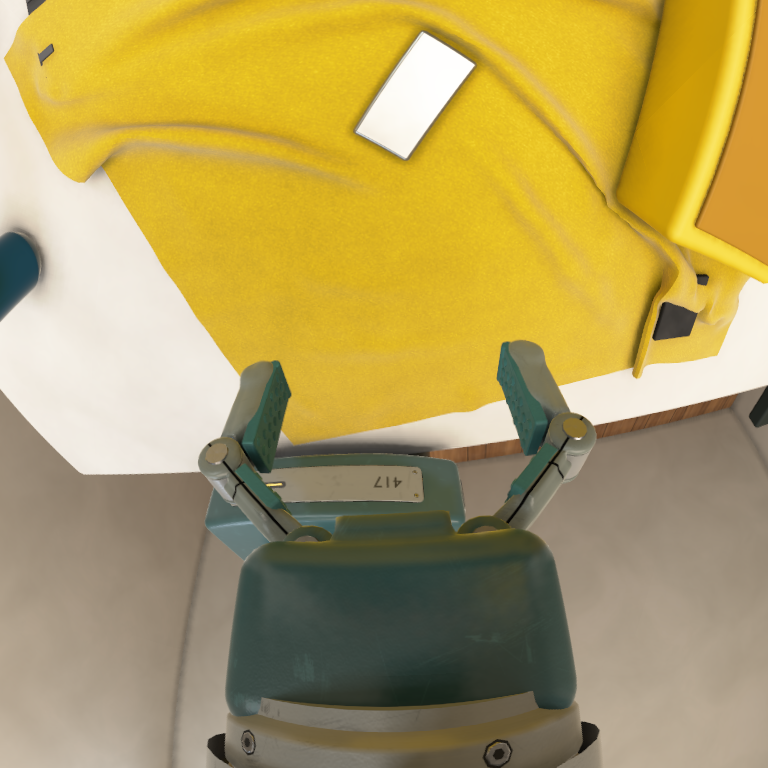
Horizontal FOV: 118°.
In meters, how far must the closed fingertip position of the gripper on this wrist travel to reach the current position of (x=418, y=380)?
0.223

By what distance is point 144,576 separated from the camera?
1.166 m

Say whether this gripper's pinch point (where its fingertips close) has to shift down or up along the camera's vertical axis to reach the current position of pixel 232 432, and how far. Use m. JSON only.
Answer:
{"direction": "down", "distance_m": 0.019}

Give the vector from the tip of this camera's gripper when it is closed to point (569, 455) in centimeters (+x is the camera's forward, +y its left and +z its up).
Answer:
(-3.8, -4.3, -2.3)

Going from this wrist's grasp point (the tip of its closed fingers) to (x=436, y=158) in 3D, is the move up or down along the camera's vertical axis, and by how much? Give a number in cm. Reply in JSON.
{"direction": "up", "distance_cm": 13.8}

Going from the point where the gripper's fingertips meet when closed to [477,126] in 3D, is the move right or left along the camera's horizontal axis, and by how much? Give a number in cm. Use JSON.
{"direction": "right", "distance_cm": 5.6}

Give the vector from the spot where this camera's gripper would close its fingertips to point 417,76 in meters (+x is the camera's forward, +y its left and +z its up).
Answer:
(0.042, -0.017, 0.171)

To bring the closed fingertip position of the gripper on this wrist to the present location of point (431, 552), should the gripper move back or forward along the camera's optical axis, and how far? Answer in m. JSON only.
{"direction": "back", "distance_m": 0.064}

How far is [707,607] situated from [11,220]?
7.013ft

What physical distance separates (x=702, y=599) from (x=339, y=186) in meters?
1.863

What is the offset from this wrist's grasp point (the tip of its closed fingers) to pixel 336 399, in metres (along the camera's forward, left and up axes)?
(0.237, 0.048, -0.021)

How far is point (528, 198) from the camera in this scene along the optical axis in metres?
0.214

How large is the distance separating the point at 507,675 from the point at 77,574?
1466mm

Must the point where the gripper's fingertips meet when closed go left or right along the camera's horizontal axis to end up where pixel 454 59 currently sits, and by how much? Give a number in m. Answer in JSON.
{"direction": "right", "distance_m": 0.038}

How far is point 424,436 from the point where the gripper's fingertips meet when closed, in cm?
29.1

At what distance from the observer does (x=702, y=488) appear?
1299 millimetres

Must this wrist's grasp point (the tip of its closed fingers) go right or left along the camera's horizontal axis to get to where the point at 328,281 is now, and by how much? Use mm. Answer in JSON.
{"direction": "left", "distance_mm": 43}

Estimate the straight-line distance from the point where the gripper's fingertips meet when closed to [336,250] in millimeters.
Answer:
163

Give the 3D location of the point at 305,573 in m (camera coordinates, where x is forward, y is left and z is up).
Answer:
(0.054, 0.013, -0.031)

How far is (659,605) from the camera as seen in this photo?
1021mm
